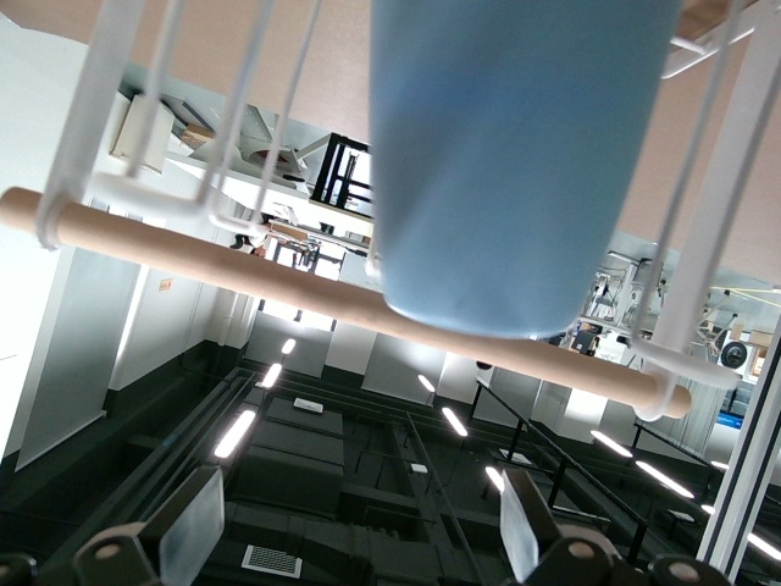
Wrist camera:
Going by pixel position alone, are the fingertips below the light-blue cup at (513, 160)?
yes
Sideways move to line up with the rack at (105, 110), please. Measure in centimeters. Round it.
9 left
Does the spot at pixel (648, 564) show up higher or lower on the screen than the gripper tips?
lower
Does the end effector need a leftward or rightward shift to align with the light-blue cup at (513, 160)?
right
